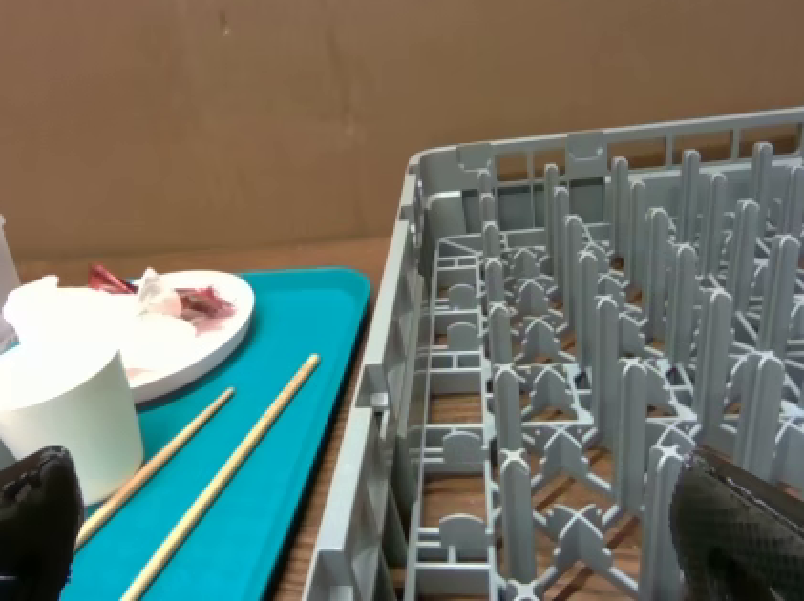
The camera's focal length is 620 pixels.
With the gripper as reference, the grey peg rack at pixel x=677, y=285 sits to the right.
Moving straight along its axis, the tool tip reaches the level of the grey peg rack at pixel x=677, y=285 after 24.1 cm.
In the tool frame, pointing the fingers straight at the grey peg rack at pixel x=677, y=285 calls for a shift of 17.1 cm right and 9.0 cm down.
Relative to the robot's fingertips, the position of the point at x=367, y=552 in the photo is lower.
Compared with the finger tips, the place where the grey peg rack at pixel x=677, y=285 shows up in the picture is higher.
